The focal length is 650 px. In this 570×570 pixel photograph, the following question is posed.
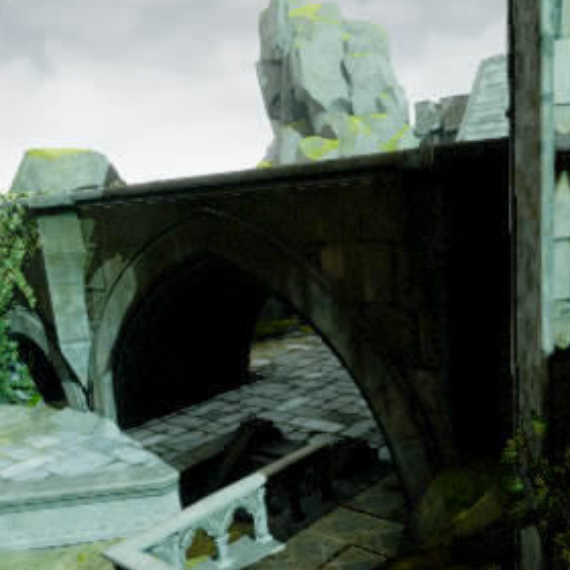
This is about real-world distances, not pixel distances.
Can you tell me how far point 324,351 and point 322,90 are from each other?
34123 millimetres

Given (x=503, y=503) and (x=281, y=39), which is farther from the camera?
(x=281, y=39)

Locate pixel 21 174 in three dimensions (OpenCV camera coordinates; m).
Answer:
(-8.12, -3.32, 21.24)

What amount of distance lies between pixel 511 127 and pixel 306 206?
187 inches

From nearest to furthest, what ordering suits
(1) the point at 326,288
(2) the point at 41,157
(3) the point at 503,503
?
(3) the point at 503,503 → (1) the point at 326,288 → (2) the point at 41,157

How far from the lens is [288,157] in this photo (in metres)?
51.9

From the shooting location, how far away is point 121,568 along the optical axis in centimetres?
702

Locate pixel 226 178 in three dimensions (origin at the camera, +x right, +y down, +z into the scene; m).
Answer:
(-0.86, -1.59, 10.31)

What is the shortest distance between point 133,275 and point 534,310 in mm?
8993

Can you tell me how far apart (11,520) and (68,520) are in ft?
3.14

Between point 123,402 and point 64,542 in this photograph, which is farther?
point 123,402

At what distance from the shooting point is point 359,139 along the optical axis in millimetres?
46516

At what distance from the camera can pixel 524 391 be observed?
5067 millimetres

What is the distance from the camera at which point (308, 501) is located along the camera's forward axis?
967 centimetres

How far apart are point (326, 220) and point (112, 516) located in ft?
21.2

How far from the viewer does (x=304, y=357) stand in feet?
62.1

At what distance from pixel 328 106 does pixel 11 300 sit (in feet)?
122

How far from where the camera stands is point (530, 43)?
458 centimetres

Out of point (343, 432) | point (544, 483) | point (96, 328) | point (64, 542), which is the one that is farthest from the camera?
point (96, 328)

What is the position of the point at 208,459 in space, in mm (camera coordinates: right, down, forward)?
(-1381, 3249, 11836)

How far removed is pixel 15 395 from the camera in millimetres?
16322

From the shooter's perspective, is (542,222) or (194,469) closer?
(542,222)

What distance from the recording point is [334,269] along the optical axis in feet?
30.6
